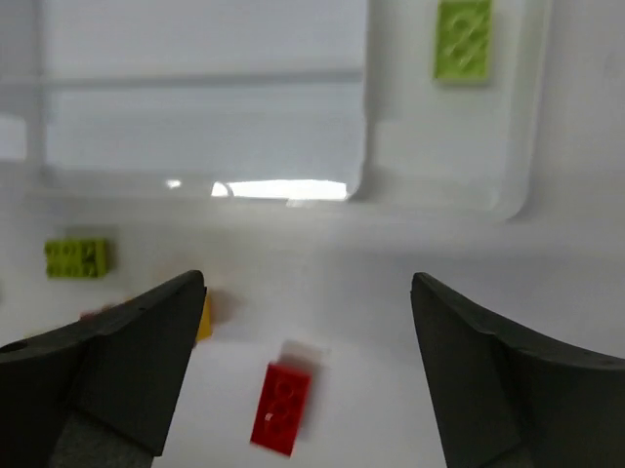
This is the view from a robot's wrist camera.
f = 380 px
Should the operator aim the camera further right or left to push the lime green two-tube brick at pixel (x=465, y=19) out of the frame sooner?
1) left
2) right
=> 1
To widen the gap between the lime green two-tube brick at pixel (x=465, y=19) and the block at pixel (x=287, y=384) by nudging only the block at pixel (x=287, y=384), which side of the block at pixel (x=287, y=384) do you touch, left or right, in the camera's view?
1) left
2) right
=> 2
